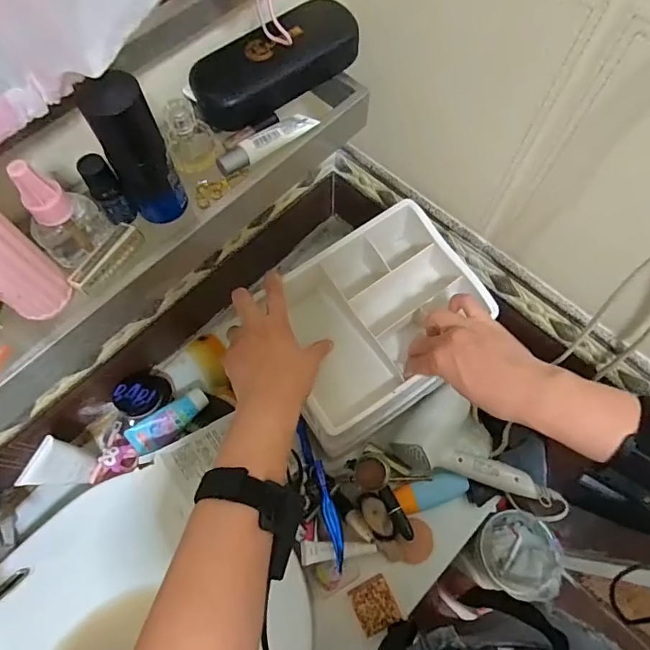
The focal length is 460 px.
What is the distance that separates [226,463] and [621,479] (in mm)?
299

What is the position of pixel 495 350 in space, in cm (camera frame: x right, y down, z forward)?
(14.7, 2.2, 39.9)

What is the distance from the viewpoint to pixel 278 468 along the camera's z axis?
0.368m

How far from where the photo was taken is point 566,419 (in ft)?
1.162

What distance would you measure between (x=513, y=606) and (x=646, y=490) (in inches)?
9.50

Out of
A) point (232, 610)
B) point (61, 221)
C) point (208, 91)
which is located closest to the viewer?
point (232, 610)

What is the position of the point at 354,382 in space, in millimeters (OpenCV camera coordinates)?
(33, 65, 514)

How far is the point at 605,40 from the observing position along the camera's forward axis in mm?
338

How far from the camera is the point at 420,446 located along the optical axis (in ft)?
2.089

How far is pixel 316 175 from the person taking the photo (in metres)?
0.696

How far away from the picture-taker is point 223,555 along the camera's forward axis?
0.308 metres

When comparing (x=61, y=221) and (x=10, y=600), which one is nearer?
(x=61, y=221)

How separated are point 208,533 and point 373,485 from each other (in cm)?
34.0

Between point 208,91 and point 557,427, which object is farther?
point 208,91

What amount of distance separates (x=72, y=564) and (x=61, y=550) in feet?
0.087

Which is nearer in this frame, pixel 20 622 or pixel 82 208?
pixel 82 208

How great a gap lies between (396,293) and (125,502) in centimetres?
44.3

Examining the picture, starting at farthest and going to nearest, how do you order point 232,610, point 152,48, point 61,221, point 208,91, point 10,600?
point 10,600 > point 208,91 > point 152,48 > point 61,221 > point 232,610

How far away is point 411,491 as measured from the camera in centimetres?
64.4

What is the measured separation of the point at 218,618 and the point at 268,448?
0.119 meters

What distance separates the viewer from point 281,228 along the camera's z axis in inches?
30.53

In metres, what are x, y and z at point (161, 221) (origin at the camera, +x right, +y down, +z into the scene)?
(-0.137, -0.087, 0.386)

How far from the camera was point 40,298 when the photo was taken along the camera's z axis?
0.329 m
